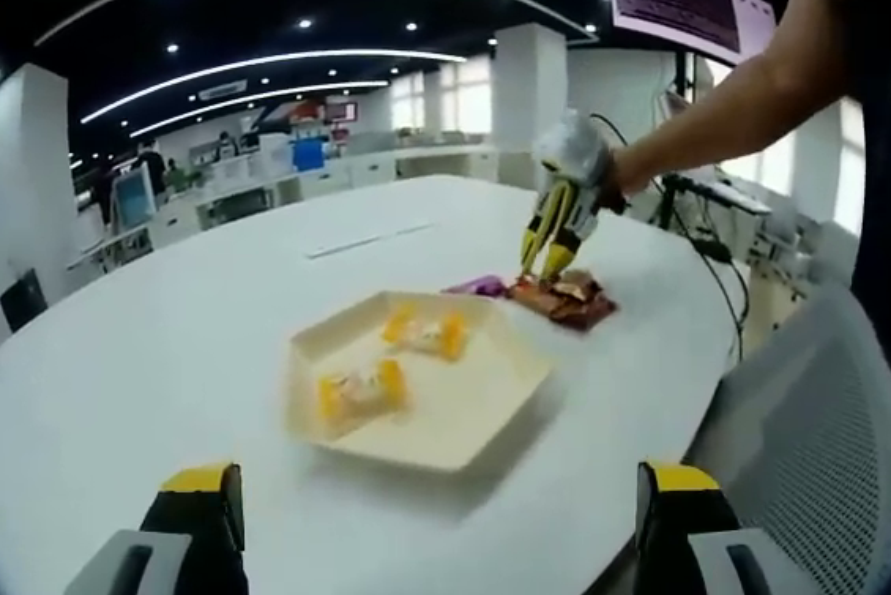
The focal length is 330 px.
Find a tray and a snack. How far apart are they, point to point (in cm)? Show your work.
Tray: at (467, 400), depth ≈ 25.8 cm
Snack: at (443, 338), depth ≈ 30.4 cm
Difference across the image ≈ 5.0 cm
Depth difference = 30.4 − 25.8 = 4.6 cm
Straight-line distance = √(difference across the image² + depth difference²) = √(5.0² + 4.6²) = 6.8 cm
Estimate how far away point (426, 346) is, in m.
0.305
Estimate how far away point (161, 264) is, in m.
0.654
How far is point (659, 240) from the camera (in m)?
0.611
